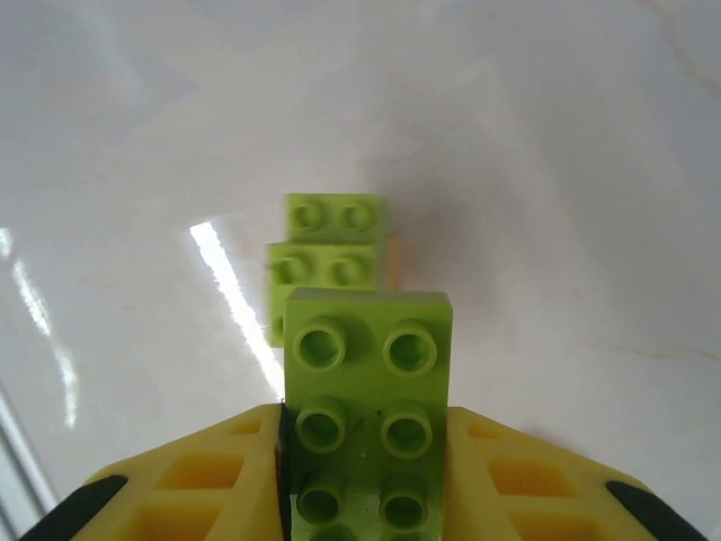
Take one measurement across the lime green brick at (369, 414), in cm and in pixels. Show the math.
Real span ~ 3.0 cm
Endpoints: (288, 414), (445, 414)
Span in the image = 445 - 288 = 157 px
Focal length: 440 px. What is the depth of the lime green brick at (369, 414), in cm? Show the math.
Depth = focal length * real span / span in the image = 440 * 3.0 / 157 = 8.4 cm
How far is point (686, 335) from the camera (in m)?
0.20
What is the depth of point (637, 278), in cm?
20.2
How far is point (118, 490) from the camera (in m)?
0.06
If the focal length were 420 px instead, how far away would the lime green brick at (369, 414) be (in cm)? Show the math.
Depth = focal length * real span / span in the image = 420 * 3.0 / 157 = 8.0 cm
